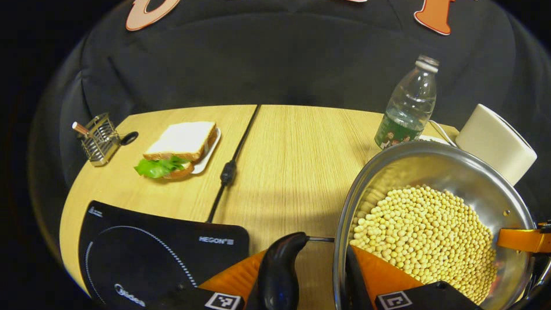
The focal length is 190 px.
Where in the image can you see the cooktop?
(149, 252)

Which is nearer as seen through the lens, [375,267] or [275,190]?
[375,267]

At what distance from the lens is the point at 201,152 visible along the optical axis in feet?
0.925

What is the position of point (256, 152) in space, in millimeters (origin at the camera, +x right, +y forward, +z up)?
(-33, 321, 4)

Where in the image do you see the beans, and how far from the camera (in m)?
[429,240], 0.124 m

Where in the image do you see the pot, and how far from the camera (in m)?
(435, 211), 0.148 m

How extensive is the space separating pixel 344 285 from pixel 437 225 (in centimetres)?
15.3

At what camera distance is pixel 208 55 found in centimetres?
34.0

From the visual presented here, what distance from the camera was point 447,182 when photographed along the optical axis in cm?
15.7

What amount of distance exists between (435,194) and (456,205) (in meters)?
0.042

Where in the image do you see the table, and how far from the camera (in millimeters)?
(295, 147), 333 millimeters

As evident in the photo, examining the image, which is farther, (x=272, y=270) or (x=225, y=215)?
(x=225, y=215)

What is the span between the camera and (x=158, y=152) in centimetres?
25.6

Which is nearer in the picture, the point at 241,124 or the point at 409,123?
the point at 409,123

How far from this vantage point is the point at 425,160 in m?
0.155

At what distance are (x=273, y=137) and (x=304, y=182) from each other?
0.130 m

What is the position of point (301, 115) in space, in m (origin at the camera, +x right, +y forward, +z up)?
(0.060, 0.427, 0.109)

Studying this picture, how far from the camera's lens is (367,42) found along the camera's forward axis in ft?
0.957

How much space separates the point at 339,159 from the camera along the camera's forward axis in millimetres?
308

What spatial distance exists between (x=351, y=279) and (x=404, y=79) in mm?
264

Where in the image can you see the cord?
[231,165]

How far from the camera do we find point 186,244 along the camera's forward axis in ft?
0.477
